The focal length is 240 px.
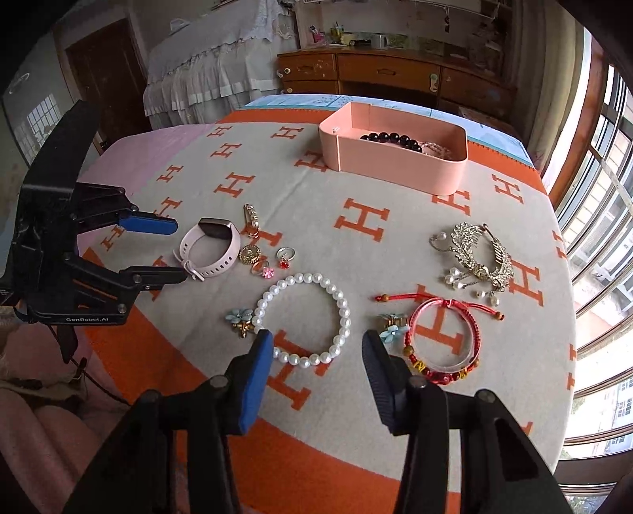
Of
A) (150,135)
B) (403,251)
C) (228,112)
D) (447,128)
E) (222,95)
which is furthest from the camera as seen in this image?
(228,112)

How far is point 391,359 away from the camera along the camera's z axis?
3.53 inches

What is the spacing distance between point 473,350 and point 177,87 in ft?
6.823

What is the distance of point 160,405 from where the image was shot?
0.187 ft

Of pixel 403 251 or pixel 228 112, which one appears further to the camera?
pixel 228 112

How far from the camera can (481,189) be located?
235 millimetres

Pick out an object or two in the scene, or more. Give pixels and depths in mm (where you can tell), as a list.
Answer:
- black bead bracelet [391,138]
- pearl bracelet [305,320]
- pink tray [395,158]: 221 mm
- red bracelet [443,340]
- silver brooch [474,257]: 186 mm

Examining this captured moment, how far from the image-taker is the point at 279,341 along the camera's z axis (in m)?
0.168

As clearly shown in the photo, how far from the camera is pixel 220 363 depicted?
0.162 meters

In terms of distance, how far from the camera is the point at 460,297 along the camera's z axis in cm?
16.8

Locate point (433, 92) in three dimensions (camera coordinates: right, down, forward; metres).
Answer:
(0.510, -0.790, 0.751)

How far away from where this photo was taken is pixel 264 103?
479 millimetres

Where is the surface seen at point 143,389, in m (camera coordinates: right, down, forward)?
(-0.149, 0.101, 0.150)

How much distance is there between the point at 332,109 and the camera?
0.399 m

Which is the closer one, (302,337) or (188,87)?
(302,337)

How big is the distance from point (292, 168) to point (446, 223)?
19.3 cm

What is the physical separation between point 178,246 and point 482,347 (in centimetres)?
30.3

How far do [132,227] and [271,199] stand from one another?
0.149 meters
